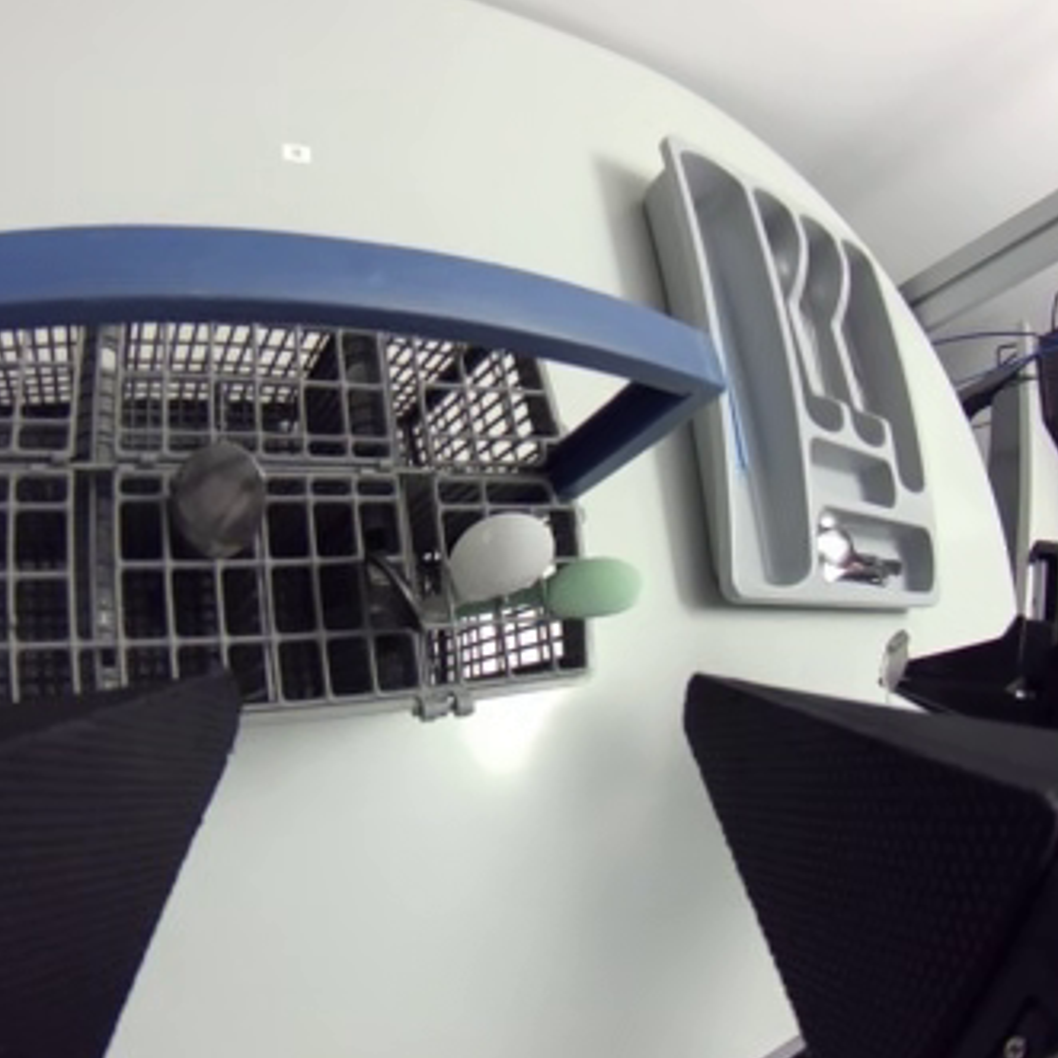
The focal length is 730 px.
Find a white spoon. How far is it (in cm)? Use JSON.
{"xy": [500, 557], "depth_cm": 20.9}
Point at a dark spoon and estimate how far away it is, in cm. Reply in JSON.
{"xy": [222, 490], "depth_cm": 18.7}
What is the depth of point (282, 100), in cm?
41.4
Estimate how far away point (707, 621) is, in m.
0.434
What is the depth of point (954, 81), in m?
0.645
